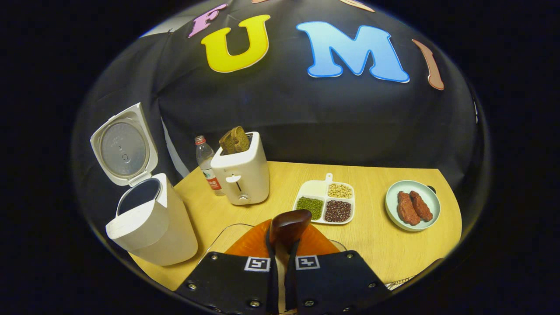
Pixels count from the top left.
Does the white three-compartment dish at column 326, row 202 appear closer to the camera than the surface at column 306, row 242 in this picture? Answer yes or no.
no

Depth to the wooden spoon at column 288, row 225, please.
around 84 millimeters

Which is closer: the surface at column 243, row 219, the surface at column 208, row 64?
the surface at column 243, row 219

Tell which is farther away: the surface at column 311, row 153 or the white toaster at column 242, row 175.
the surface at column 311, row 153

